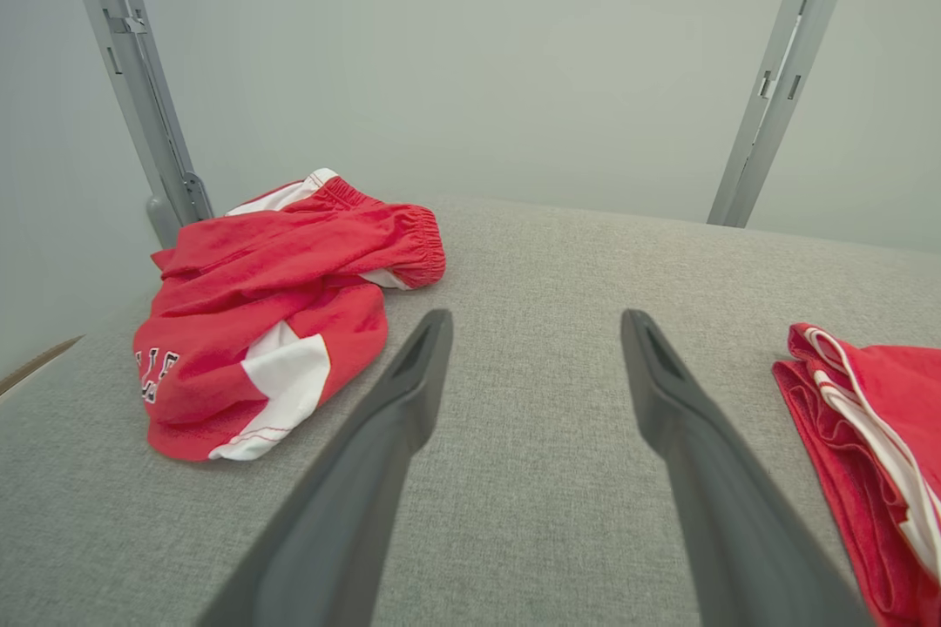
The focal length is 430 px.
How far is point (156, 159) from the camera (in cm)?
65.8
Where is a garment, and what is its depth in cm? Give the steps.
Pixel: (260, 333)
Edge pixels: (145, 407), (384, 203)
Apparent size = √((384 − 145)² + (407 − 203)²) = 314 px
Real size ≈ 17.7 cm
Depth = focal length × real size ÷ apparent size = 430 × 17.7 ÷ 314 = 24.2 cm
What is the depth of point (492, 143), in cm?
72.2
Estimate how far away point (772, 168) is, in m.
0.705
